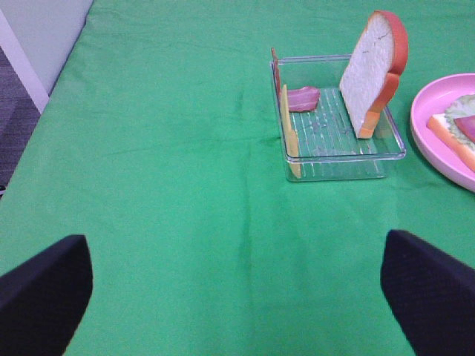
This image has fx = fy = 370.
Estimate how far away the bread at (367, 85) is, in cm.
43.5
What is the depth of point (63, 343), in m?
0.10
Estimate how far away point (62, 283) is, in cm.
10.2
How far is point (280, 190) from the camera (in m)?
0.43
